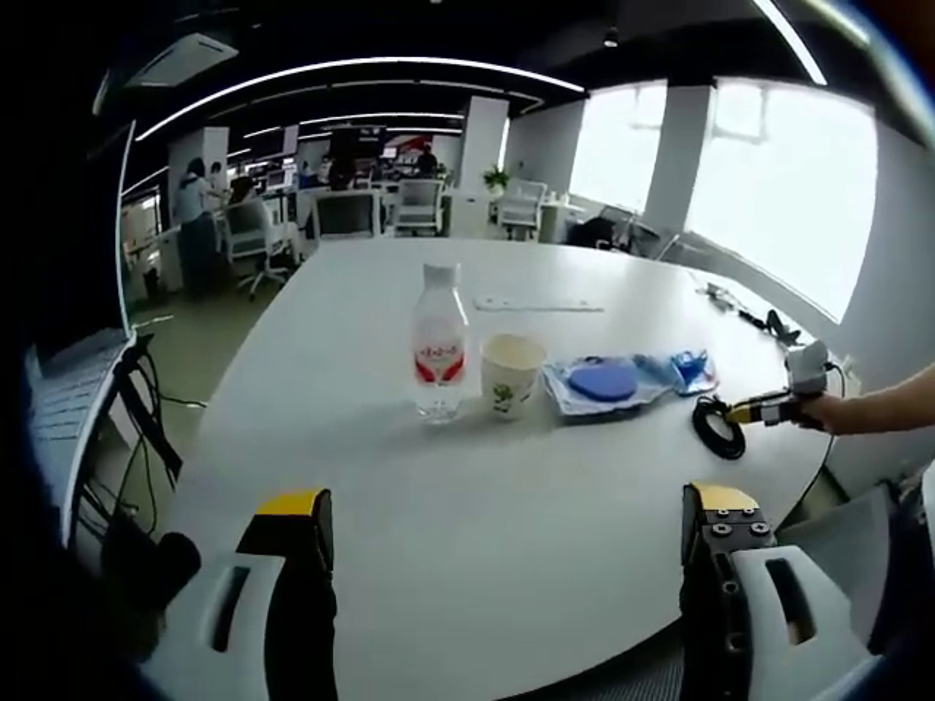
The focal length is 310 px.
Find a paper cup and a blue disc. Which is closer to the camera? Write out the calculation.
Paper cup: at (517, 371), depth ≈ 31.0 cm
Blue disc: at (602, 383), depth ≈ 41.7 cm
Comparison: 31.0 < 41.7
Answer: paper cup
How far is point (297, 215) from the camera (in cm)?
376.9
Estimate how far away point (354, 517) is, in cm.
22.6
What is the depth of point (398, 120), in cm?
445.7
